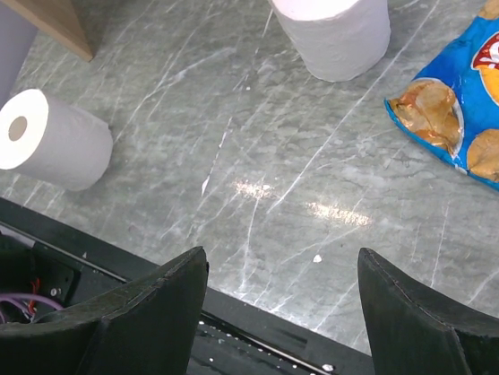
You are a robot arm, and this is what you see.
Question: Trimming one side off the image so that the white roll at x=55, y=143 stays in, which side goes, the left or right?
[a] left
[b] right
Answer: [b]

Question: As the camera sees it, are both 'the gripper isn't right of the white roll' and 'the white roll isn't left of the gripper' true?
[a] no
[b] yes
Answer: [a]

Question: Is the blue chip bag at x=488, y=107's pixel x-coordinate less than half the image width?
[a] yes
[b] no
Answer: [b]

